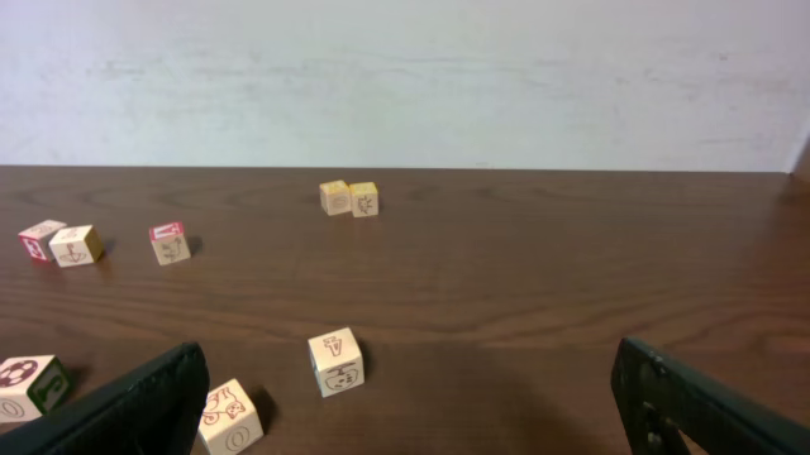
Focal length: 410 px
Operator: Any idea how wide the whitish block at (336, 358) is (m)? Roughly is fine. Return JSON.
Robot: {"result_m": 0.03}
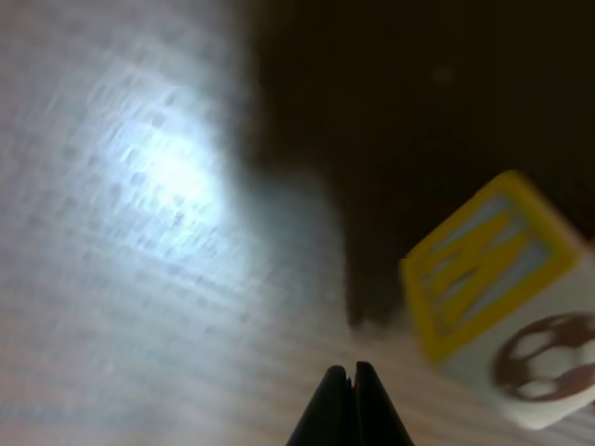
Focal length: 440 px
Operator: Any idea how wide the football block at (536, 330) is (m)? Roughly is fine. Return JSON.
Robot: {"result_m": 0.04}
